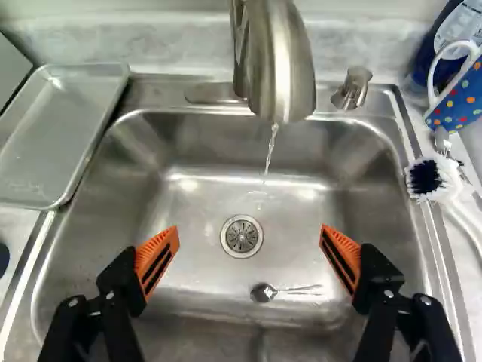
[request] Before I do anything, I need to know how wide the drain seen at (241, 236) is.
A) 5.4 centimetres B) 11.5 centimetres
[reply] B)
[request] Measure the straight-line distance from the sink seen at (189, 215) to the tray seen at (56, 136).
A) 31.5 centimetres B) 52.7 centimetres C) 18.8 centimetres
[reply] A)
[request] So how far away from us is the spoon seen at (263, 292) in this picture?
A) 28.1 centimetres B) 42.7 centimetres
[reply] B)
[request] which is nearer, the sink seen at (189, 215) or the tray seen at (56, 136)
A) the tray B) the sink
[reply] A)
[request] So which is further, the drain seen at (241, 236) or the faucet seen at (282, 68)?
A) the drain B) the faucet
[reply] A)
